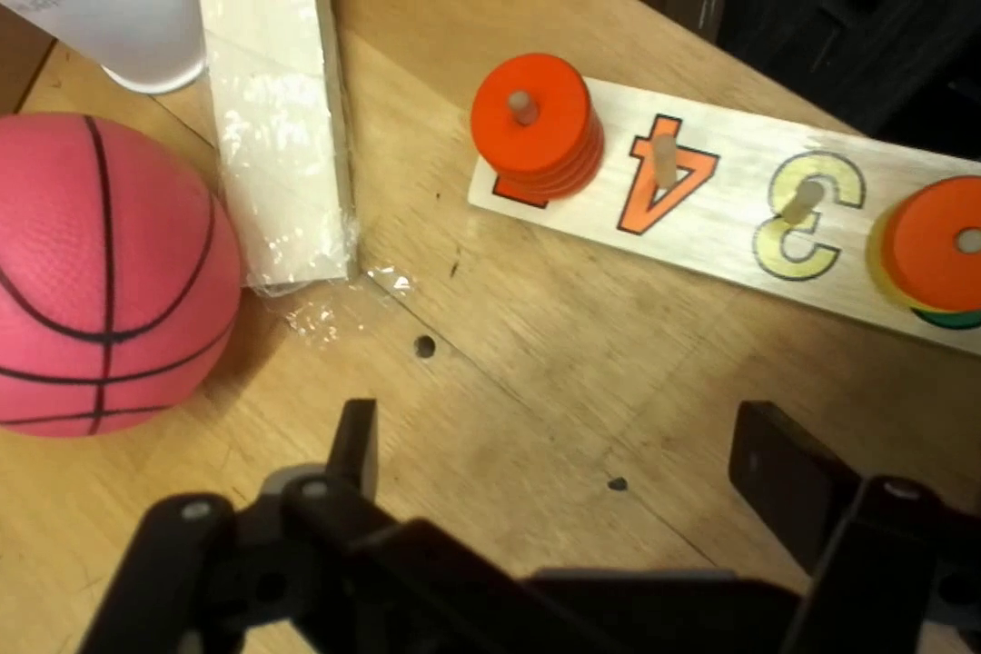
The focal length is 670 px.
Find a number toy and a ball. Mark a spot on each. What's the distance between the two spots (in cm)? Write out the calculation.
Number toy: at (728, 218), depth ≈ 21.9 cm
Ball: at (60, 273), depth ≈ 19.9 cm
Offset in the image plane ≈ 20.9 cm
Depth offset = 21.9 - 19.9 = 2.0 cm
Straight-line distance = sqrt(offset in the image plane^2 + depth offset^2) = sqrt(20.9^2 + 2.0^2) = 21.0 cm
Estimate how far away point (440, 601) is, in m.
0.082
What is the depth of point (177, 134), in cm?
31.0
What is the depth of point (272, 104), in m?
0.263
